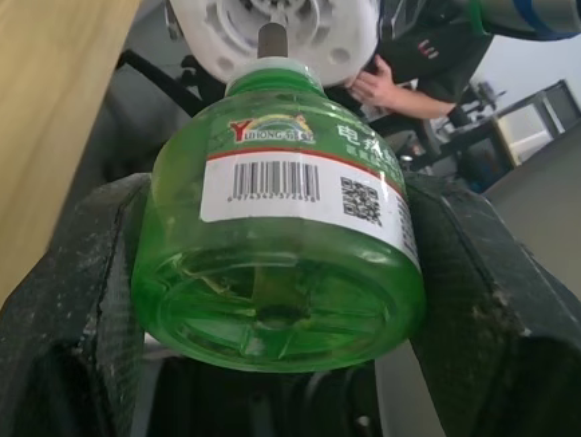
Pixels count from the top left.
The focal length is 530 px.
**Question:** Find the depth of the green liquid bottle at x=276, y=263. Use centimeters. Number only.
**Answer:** 6.5

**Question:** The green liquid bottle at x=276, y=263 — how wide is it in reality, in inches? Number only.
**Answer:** 1.5

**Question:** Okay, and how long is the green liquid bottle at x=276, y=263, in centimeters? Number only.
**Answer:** 5.4

